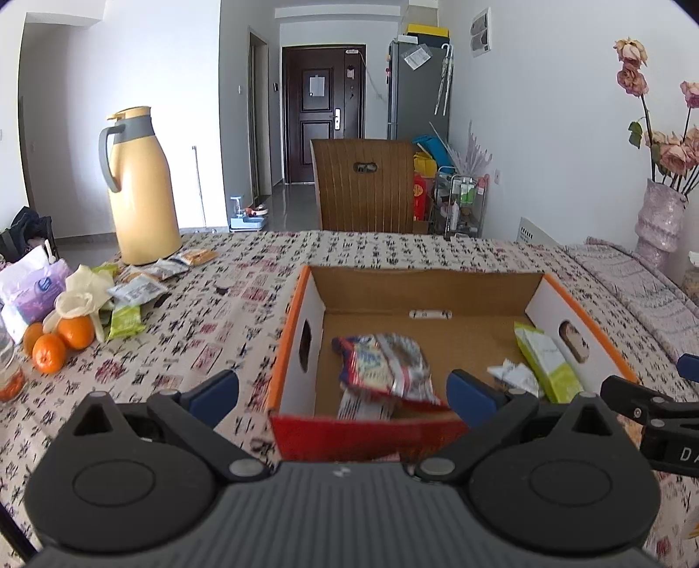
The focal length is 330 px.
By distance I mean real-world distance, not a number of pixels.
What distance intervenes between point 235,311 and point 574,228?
1.248m

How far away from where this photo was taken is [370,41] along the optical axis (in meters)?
3.520

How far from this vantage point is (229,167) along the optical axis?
8.728 ft

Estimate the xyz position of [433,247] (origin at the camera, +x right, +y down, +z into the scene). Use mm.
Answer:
(180, -91, 636)

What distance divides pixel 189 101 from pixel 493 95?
2.323m

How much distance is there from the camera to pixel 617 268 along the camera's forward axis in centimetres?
55.2

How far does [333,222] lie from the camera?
46.64 inches

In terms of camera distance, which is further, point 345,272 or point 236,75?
point 236,75

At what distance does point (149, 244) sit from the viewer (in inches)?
21.63

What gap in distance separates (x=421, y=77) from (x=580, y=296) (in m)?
2.790

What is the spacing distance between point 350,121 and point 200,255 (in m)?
4.366

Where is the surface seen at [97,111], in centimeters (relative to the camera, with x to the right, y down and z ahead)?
(-236.1, -173.9, 209.3)

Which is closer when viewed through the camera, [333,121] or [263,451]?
[263,451]

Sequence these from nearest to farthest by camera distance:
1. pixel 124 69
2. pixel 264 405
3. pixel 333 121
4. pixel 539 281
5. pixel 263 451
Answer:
1. pixel 263 451
2. pixel 264 405
3. pixel 539 281
4. pixel 124 69
5. pixel 333 121

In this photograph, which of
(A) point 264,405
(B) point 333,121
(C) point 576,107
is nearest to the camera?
(A) point 264,405

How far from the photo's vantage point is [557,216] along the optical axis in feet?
3.793

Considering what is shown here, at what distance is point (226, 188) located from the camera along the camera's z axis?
8.674ft

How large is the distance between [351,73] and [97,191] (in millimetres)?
3584

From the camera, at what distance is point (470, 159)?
7.131 feet

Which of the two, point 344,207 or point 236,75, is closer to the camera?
point 344,207

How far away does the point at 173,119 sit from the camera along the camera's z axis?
7.312 feet

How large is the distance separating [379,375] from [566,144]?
53.70 inches

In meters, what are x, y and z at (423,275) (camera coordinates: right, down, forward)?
(0.098, -0.021, 0.394)
